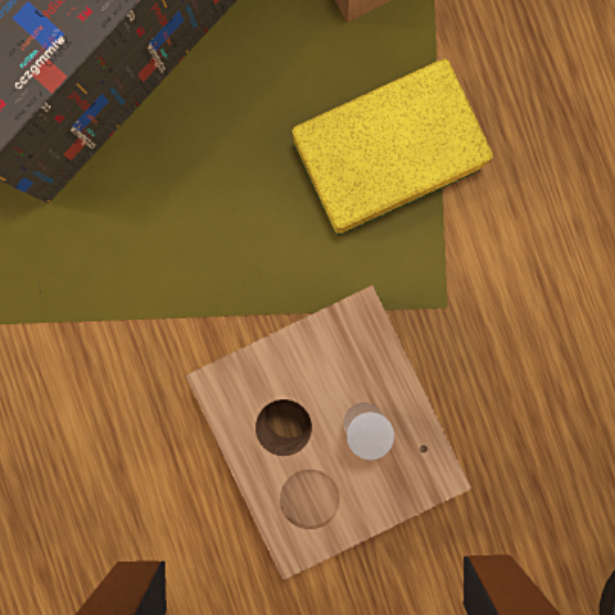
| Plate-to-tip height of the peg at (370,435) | 0.045 metres |
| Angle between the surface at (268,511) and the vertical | 90° |
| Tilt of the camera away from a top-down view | 3° |
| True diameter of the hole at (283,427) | 0.032 metres |
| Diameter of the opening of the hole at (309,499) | 0.034 metres |
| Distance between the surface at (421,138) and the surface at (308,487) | 0.223 metres |
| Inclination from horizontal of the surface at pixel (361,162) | 0° |
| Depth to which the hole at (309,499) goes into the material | 0.007 metres |
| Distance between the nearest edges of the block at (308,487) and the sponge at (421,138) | 0.042 metres |
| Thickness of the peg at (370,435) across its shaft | 0.023 metres |
